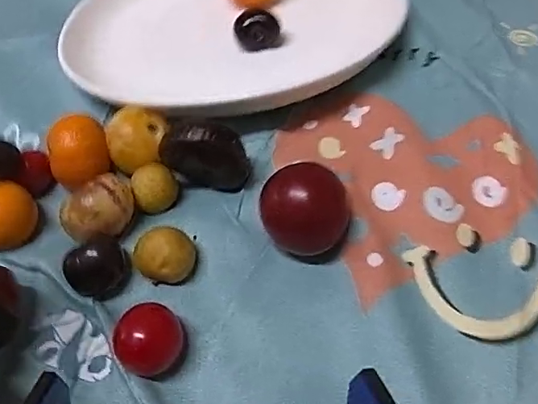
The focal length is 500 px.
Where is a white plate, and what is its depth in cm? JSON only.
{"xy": [148, 39], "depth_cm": 36.3}
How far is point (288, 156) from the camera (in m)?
0.27
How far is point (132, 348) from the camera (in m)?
0.20
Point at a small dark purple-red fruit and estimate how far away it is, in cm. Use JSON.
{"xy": [305, 214], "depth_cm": 21.3}
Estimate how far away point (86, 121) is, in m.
0.27
